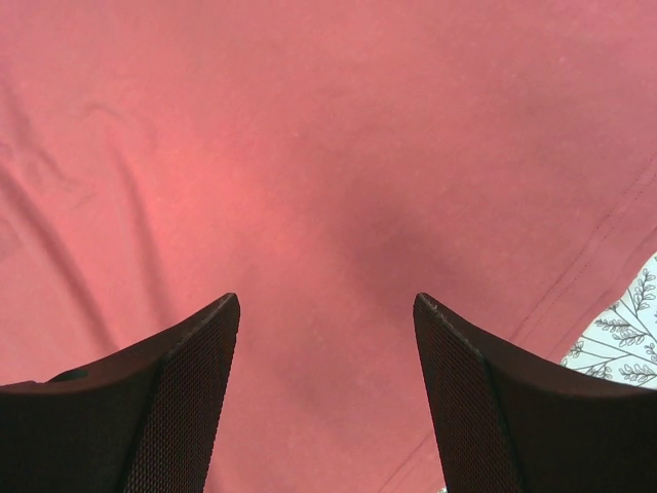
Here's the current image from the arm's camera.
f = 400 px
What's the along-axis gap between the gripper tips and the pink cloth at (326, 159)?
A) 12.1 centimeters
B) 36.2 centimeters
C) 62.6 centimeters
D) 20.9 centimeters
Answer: A)
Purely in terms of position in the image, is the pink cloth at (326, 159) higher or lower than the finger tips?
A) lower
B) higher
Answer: B)
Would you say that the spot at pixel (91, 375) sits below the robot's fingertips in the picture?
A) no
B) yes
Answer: B)
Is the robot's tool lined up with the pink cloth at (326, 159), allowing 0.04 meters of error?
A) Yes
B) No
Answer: A)
